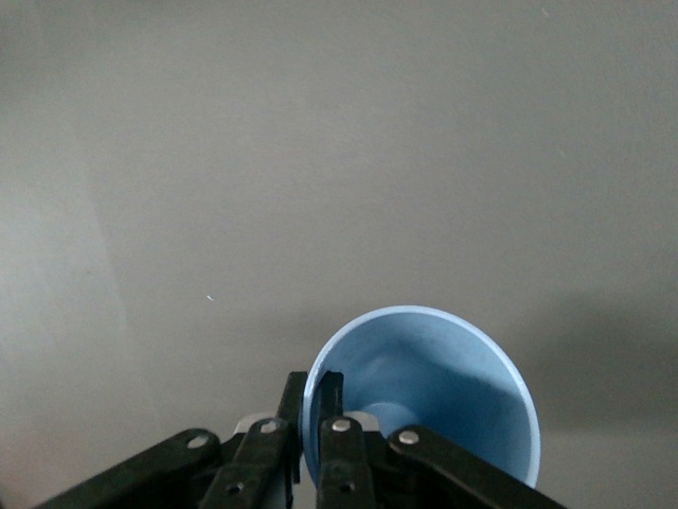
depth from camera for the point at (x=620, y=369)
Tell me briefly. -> Approximately 276 millimeters.
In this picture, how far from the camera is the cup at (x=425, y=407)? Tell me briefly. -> Approximately 204 millimeters.
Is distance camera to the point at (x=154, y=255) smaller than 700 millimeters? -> Yes.
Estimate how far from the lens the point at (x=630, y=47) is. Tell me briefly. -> Close to 244 millimeters.
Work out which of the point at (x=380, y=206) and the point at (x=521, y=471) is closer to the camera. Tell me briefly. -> the point at (x=521, y=471)
